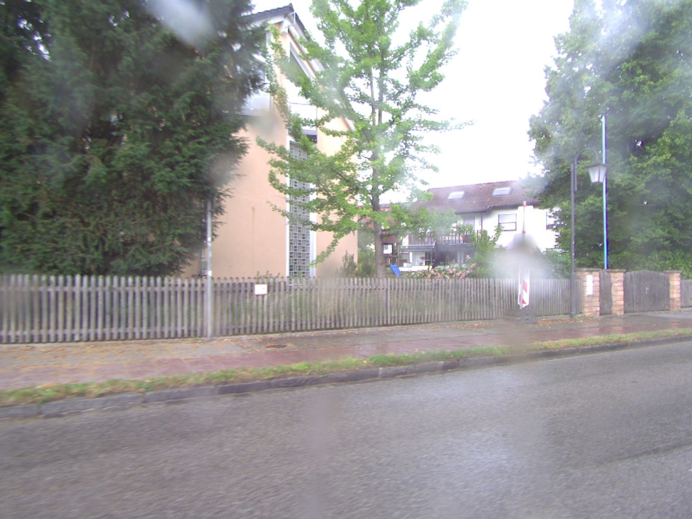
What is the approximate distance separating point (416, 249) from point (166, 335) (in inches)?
1379

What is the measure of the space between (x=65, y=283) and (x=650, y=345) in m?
10.6

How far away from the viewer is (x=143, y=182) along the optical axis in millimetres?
6659

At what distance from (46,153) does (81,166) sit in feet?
1.48

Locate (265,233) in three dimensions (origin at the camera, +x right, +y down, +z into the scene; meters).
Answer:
(-2.99, -0.90, 16.02)

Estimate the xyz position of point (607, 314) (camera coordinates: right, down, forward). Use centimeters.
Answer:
(787, 159, 1359)

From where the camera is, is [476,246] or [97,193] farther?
[476,246]

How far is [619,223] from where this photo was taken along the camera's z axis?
17369mm

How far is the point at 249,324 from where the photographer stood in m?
7.90

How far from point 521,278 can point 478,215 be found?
27898 millimetres

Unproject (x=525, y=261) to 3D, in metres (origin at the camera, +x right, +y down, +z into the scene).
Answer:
(4.54, 0.06, 11.40)

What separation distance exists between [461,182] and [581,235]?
88.7ft

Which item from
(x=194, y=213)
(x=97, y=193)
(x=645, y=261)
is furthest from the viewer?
(x=645, y=261)

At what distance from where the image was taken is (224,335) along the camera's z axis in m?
7.55

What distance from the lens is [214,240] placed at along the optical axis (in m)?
14.1

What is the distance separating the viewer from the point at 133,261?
7228 mm

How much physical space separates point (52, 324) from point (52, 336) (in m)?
0.21

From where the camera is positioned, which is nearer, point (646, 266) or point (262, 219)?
point (262, 219)

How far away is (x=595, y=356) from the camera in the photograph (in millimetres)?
7711

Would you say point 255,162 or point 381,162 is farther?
point 255,162

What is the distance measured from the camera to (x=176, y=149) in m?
6.71

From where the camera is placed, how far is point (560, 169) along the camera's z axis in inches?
696

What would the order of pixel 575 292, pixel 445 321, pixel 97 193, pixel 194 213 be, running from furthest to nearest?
pixel 575 292, pixel 445 321, pixel 194 213, pixel 97 193
